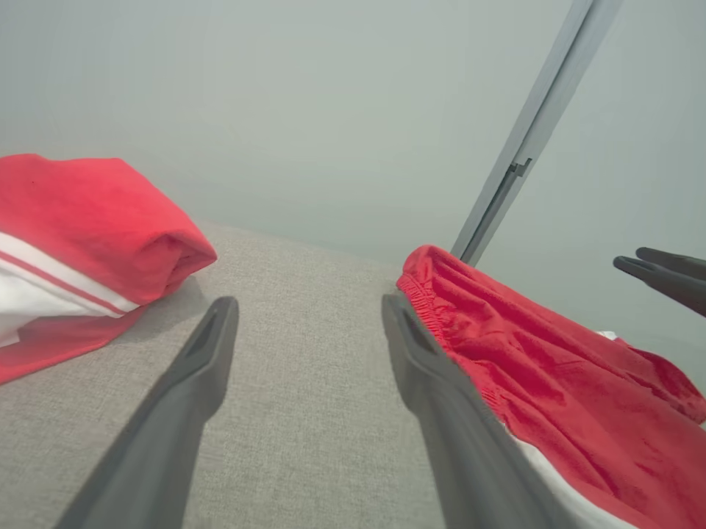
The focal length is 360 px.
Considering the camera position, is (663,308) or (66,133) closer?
(66,133)

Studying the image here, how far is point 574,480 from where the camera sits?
20.7 cm

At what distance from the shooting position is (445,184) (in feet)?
2.250

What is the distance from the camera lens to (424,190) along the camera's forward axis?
2.256 ft

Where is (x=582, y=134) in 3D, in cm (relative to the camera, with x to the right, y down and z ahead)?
(39.7, -22.5, 66.5)

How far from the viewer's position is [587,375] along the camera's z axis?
290 millimetres

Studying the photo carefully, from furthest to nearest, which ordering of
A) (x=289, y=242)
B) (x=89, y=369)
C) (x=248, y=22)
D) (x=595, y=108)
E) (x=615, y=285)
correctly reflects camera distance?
1. (x=615, y=285)
2. (x=595, y=108)
3. (x=248, y=22)
4. (x=289, y=242)
5. (x=89, y=369)

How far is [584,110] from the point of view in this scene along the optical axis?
0.644 meters

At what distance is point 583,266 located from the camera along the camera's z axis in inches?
31.44

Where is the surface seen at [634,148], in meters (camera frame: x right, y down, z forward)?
(0.498, -0.207, 0.680)

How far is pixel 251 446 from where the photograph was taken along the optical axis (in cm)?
18.4

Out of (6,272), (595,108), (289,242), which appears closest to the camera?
(6,272)

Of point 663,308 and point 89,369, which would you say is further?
point 663,308

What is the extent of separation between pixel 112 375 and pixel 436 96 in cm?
60.4

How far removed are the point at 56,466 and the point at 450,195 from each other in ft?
2.209

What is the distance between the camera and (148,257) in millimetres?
194

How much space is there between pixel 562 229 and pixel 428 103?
376 mm

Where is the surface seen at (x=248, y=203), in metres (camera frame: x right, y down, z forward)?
(-0.195, -0.114, 0.668)

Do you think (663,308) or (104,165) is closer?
(104,165)

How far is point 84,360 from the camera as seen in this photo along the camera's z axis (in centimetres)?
19.3

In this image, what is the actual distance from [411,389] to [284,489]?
132mm

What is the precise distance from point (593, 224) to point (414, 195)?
0.367 m

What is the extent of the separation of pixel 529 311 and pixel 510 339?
0.129 ft
